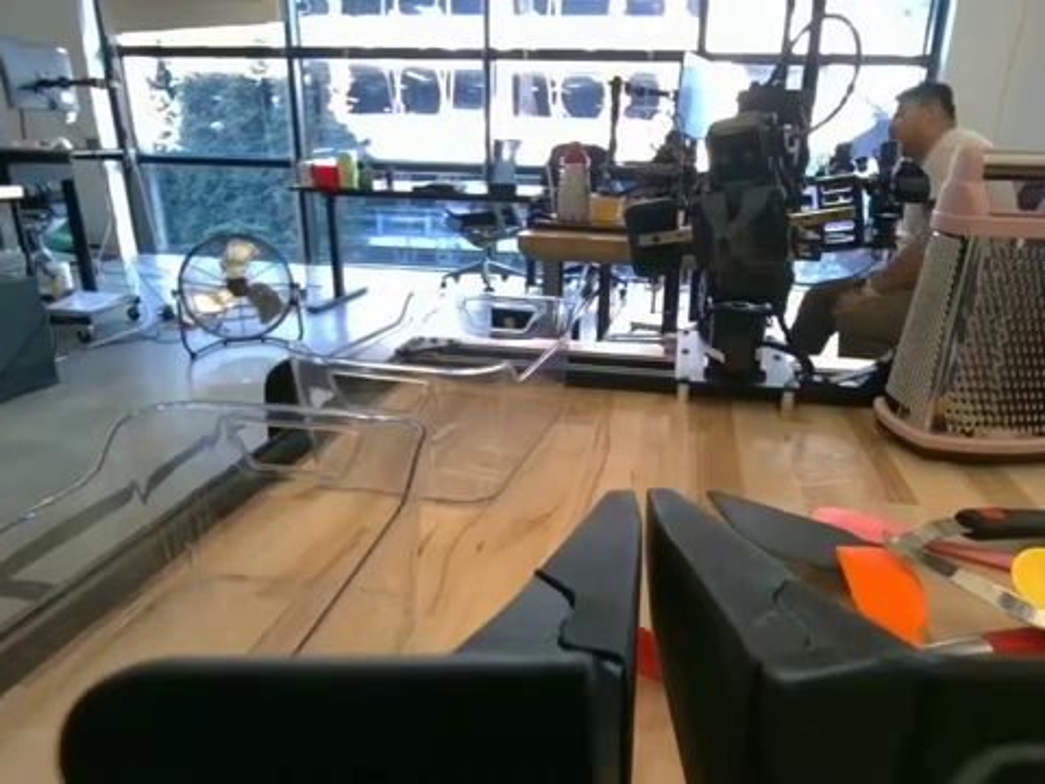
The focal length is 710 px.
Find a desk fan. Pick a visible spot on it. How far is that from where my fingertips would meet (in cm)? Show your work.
Where the fingertips would meet: at (645, 522), depth ≈ 11.0 cm
Desk fan: at (238, 295), depth ≈ 398.4 cm
Forward = object depth - fingertip depth = 398.4 - 11.0 = 387.4 cm
Right of the fingertips ≈ -194.7 cm
Down from the fingertips ≈ -61.1 cm
Distance = √(forward² + right² + down²) = √(387.4² + (-194.7)² + (-61.1)²) = 437.9 cm
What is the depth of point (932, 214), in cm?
60.4
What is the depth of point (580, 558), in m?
0.08
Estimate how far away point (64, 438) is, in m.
2.88
